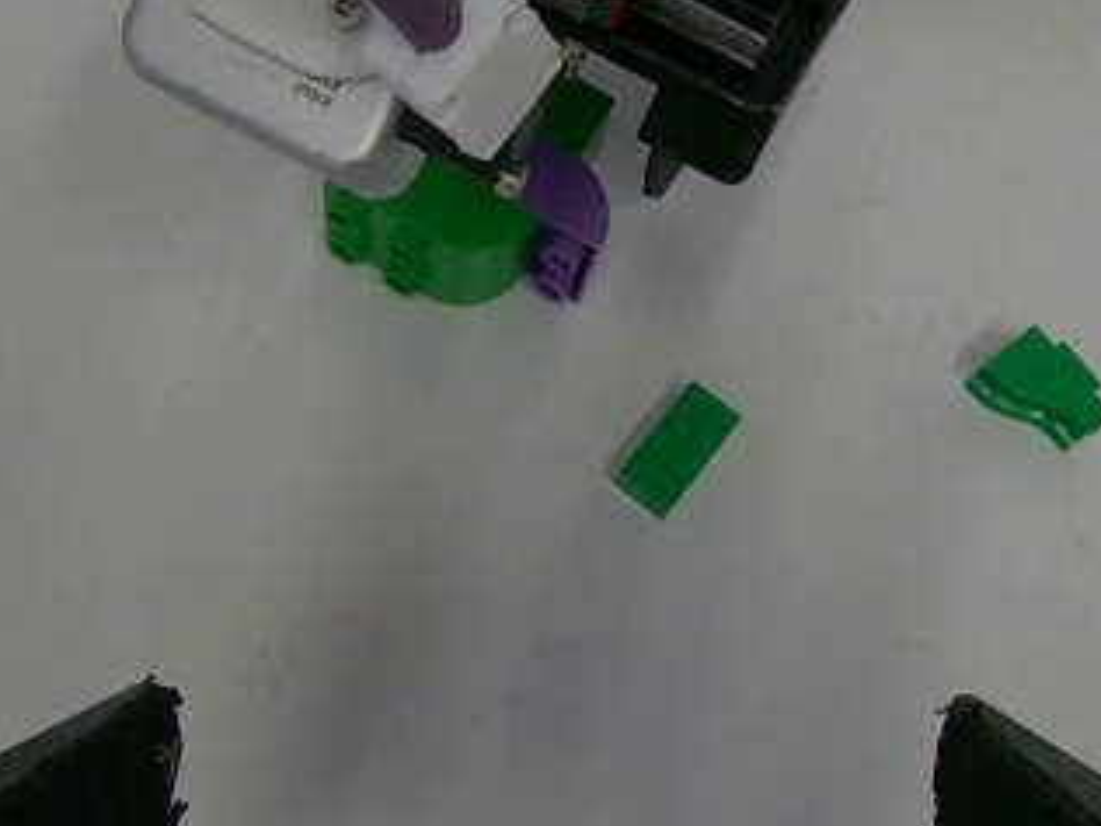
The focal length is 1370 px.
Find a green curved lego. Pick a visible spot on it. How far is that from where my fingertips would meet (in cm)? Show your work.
Where the fingertips would meet: at (550, 718), depth ≈ 14.9 cm
Green curved lego: at (1036, 385), depth ≈ 35.3 cm
Ahead = object depth − fingertip depth = 35.3 − 14.9 = 20.4 cm
Right of the fingertips ≈ 11.8 cm
Down from the fingertips ≈ -6.2 cm
Straight-line distance = √(ahead² + right² + down²) = √(20.4² + 11.8² + (-6.2)²) = 24.4 cm
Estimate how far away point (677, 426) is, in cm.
33.7
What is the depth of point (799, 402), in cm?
35.5
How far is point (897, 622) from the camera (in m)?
0.345
